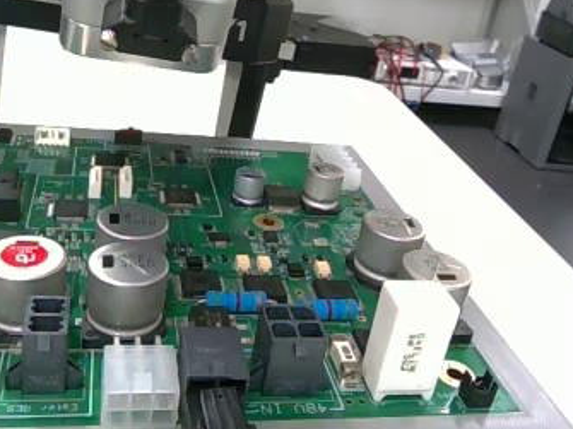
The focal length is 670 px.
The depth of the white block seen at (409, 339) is 14 centimeters.
